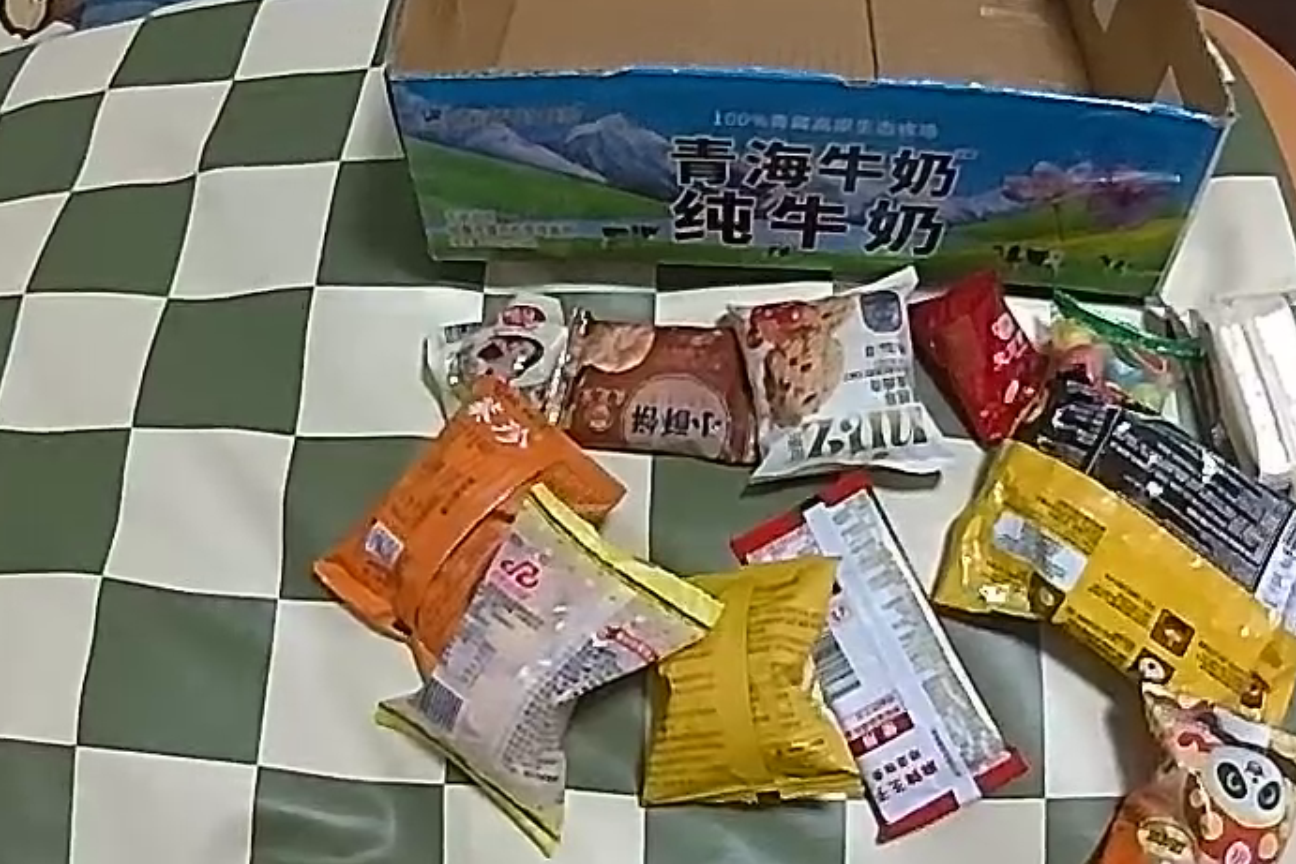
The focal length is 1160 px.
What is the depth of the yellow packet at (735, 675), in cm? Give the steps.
Actual span ~ 9.0 cm
Edge pixels: (721, 574), (754, 802)
Span in the image = sqrt((754 - 721)**2 + (802 - 574)**2) = 230 px
Distance = focal length * actual span / span in the image = 1160 * 9.0 / 230 = 45.4 cm
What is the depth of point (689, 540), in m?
0.466
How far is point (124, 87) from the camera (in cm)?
56.7
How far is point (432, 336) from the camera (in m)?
0.499
